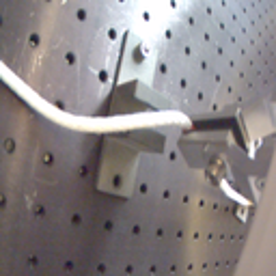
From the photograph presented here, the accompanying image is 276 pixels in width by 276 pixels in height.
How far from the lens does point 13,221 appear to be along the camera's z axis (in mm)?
114

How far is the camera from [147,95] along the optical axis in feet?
0.440

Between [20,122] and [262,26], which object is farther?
[262,26]

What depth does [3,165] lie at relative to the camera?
0.361ft

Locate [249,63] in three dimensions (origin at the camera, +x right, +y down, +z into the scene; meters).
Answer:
(0.140, -0.074, 0.263)

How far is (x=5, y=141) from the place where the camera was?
112 millimetres

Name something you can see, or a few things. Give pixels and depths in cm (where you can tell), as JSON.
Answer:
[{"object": "clip", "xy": [123, 145], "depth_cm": 15.2}, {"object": "cable", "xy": [44, 102]}]

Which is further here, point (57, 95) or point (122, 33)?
point (122, 33)

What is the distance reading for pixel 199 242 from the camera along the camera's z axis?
21.0 centimetres

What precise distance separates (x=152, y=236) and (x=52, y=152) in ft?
0.304

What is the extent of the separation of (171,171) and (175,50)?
7.6cm

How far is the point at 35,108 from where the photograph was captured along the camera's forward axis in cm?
11.4

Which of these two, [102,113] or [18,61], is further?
[102,113]

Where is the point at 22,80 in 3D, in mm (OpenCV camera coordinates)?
(-67, -25, 115)

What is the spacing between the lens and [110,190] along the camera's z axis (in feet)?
0.484

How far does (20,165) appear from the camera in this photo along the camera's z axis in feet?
0.381

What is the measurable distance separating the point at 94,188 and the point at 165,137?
52mm

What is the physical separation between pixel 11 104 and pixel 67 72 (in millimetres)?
37
